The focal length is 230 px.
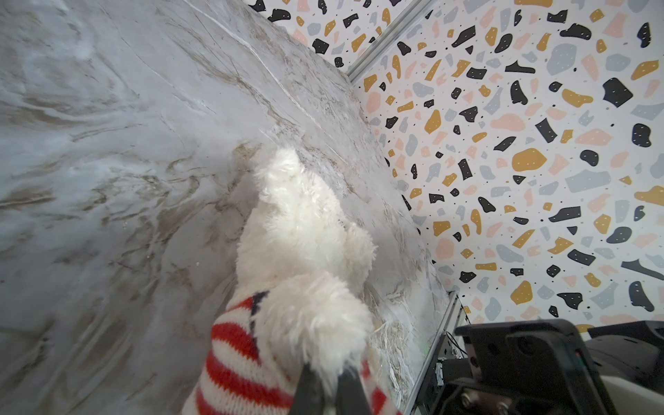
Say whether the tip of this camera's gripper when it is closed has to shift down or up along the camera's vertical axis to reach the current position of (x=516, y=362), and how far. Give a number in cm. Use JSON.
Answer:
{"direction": "down", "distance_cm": 1.8}

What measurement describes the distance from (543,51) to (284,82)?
622mm

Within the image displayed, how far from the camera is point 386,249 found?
0.482 meters

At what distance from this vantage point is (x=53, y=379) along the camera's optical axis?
12.9cm

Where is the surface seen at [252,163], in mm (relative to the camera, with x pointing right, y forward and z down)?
(-97, 300, -66)

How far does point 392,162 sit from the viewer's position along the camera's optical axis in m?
0.765

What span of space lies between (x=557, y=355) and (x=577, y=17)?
778 mm

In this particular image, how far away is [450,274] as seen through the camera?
710 millimetres

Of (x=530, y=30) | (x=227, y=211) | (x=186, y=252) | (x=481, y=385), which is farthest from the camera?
(x=530, y=30)

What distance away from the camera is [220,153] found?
0.270m

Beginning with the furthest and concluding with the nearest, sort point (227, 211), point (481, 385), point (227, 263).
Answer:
point (227, 211) → point (227, 263) → point (481, 385)

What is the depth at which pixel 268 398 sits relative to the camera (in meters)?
0.084

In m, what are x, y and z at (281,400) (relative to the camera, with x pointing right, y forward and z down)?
(-0.016, 0.082, 0.060)

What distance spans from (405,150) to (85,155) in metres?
0.725

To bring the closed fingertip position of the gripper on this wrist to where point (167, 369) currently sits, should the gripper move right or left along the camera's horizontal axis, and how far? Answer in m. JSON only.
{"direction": "left", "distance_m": 0.113}

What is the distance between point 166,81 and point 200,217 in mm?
152

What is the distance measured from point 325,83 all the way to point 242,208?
45.6 centimetres

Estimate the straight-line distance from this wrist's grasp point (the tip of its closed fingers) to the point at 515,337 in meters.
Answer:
0.101

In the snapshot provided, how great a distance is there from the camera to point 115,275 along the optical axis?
6.48 inches

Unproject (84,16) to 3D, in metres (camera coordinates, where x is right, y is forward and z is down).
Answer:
(-0.226, 0.218, -0.176)

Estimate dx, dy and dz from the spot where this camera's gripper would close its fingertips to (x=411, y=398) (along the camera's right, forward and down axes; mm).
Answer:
(130, 262, 206)

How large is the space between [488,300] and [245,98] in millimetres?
766

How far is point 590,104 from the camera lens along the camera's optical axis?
528 millimetres

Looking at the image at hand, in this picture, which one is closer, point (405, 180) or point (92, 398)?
point (92, 398)

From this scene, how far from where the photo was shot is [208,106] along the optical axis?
0.927 feet

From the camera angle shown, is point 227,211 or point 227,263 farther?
point 227,211
